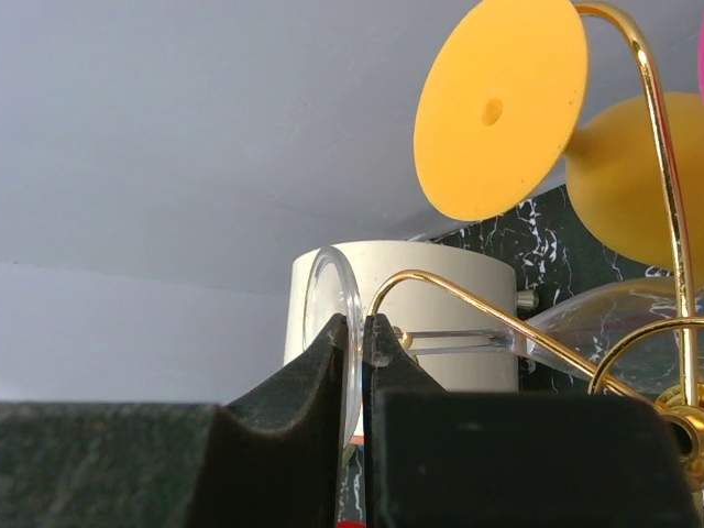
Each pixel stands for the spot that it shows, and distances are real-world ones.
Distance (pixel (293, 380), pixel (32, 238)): 31.6 inches.
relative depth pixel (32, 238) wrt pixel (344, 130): 10.6 inches.
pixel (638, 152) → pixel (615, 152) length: 0.3 inches.
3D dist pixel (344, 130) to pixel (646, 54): 14.7 inches.
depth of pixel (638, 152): 6.9 inches.
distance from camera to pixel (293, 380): 3.6 inches.
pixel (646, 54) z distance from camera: 4.6 inches.
